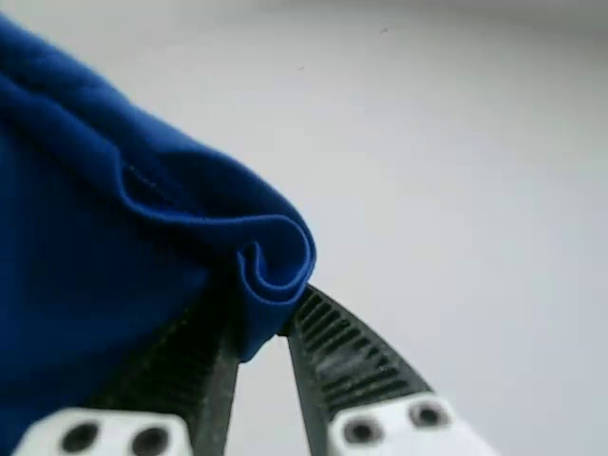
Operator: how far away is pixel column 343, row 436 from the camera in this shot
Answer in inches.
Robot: The camera is 3.0 inches from pixel column 343, row 436.
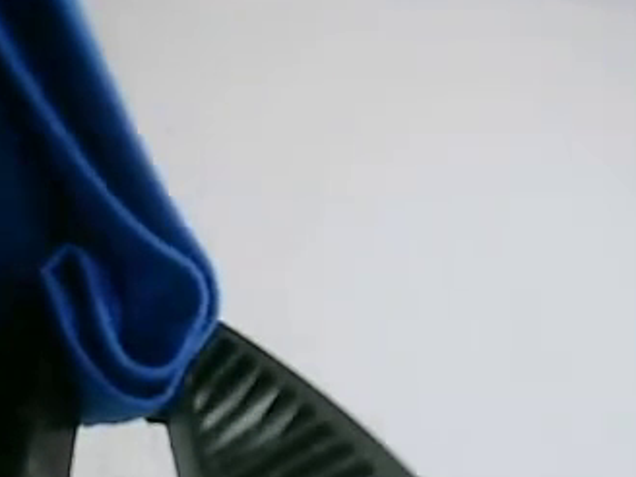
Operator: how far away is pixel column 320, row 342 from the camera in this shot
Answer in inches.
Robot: The camera is 27.7 inches from pixel column 320, row 342.
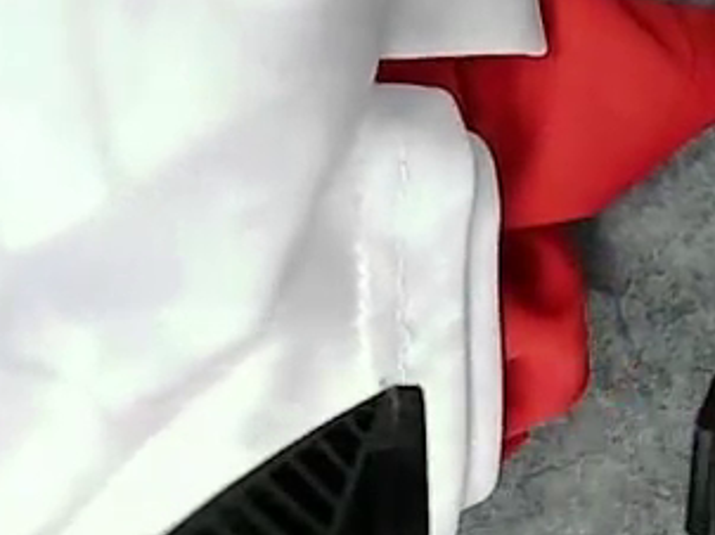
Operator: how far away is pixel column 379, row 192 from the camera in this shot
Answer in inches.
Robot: The camera is 6.4 inches from pixel column 379, row 192.
